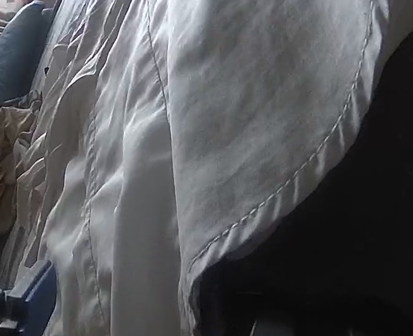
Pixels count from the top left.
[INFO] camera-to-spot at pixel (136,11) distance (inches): 11.4
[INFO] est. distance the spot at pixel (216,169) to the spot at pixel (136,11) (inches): 8.3
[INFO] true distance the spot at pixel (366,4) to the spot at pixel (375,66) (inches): 0.6
